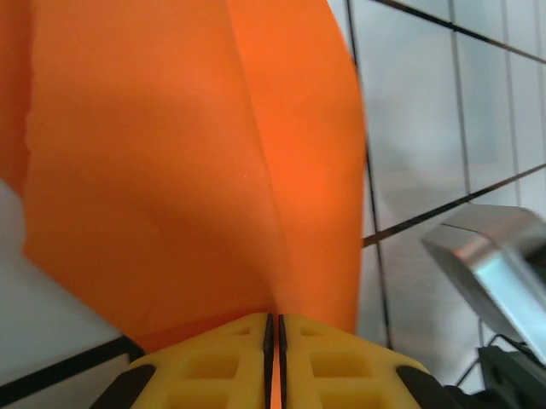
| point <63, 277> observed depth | 0.068 m |
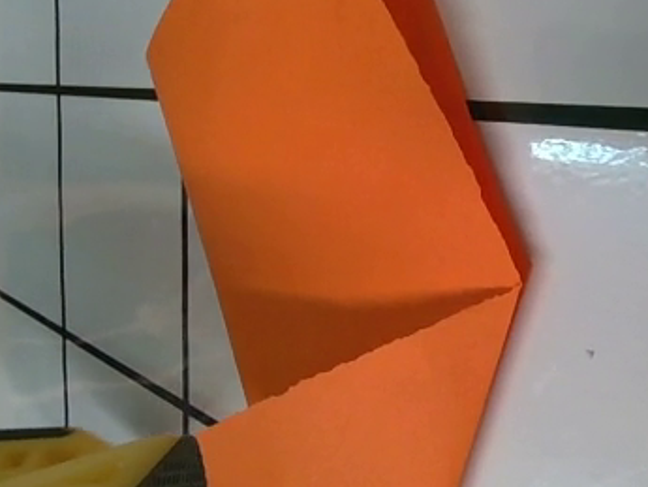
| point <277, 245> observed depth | 0.196 m |
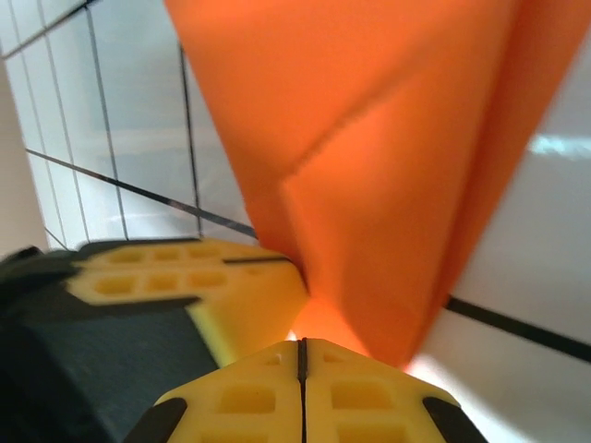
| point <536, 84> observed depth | 0.062 m |
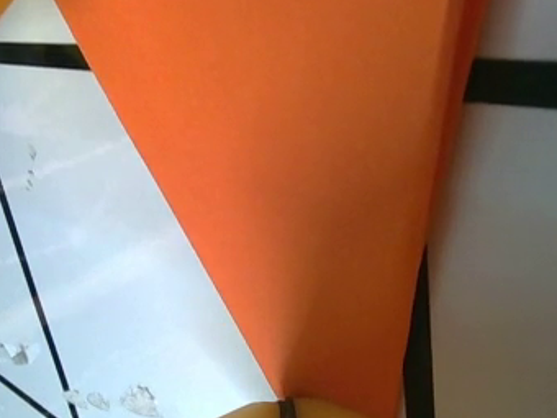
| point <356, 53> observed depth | 0.061 m |
